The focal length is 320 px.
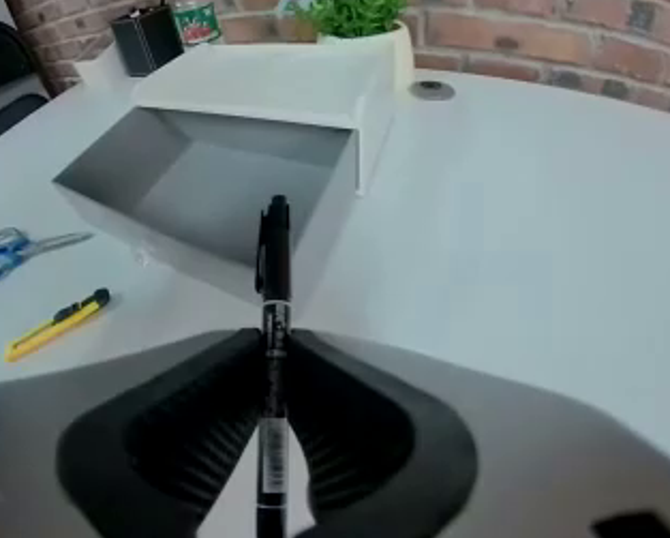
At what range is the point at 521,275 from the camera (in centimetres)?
21.9

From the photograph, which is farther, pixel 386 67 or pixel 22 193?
pixel 22 193

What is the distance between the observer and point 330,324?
207 millimetres

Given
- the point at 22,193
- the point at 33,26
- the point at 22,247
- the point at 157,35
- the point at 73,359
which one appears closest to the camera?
the point at 73,359

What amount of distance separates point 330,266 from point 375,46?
9.08 inches

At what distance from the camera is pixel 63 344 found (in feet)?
0.633

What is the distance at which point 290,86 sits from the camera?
0.788 feet

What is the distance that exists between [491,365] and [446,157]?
0.187 metres

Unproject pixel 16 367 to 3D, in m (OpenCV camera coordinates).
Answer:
(-0.227, 0.092, 0.180)

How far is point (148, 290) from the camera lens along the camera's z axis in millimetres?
220

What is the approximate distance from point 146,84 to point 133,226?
179mm

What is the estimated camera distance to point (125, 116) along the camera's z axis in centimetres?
25.0

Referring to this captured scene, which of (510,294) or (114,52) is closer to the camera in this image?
(510,294)

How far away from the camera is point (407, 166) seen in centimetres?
28.5

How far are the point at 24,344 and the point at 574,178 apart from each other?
0.473m

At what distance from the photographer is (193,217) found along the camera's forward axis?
0.819 feet

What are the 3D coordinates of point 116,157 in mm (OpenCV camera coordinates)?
(-210, -98, 256)
